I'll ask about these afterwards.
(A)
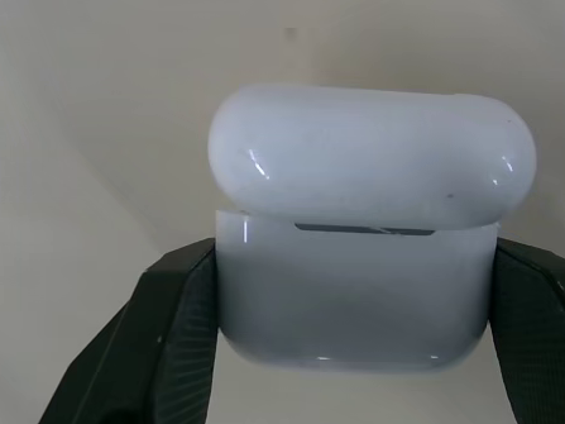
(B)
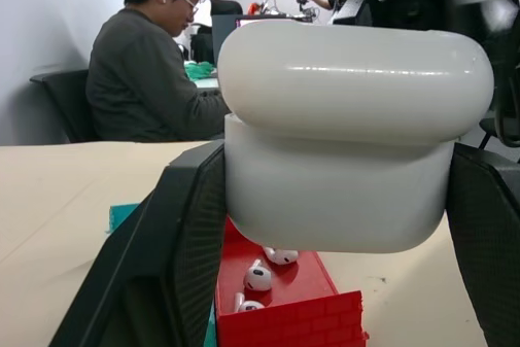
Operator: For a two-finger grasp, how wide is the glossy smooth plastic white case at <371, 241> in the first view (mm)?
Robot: 49
